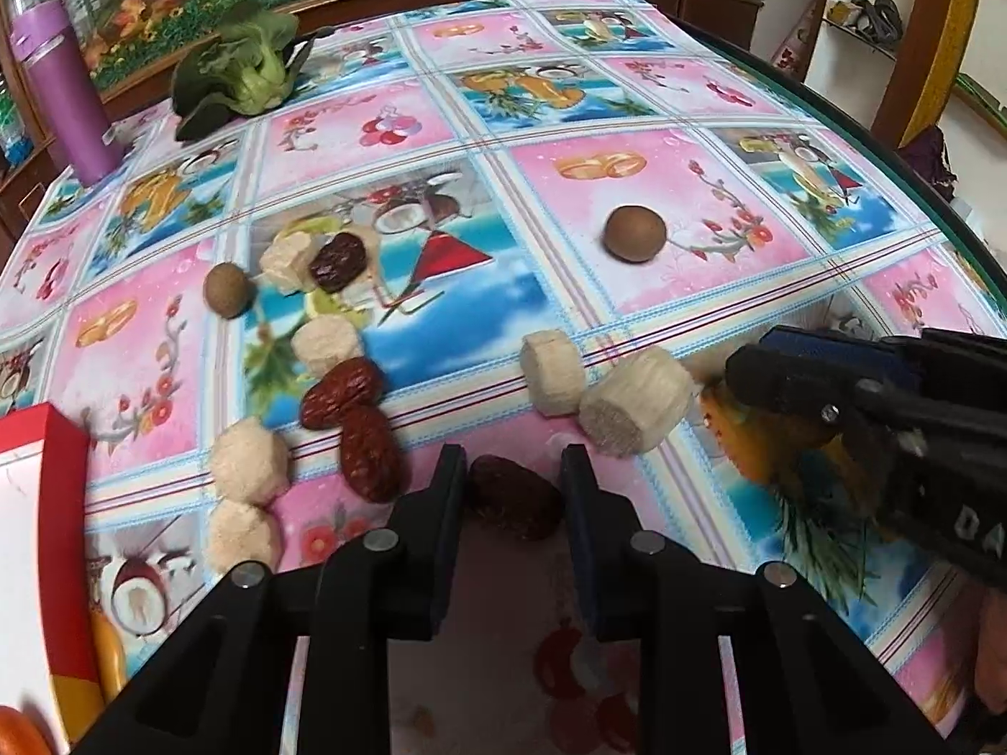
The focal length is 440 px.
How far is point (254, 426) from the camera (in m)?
0.116
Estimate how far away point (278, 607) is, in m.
0.062
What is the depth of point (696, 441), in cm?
13.3
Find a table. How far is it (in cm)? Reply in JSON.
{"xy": [659, 176], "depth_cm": 21.8}
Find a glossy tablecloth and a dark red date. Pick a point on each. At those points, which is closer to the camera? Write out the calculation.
Glossy tablecloth: at (587, 111), depth: about 26.3 cm
Dark red date: at (515, 506), depth: about 11.2 cm
Comparison: 11.2 < 26.3
Answer: dark red date
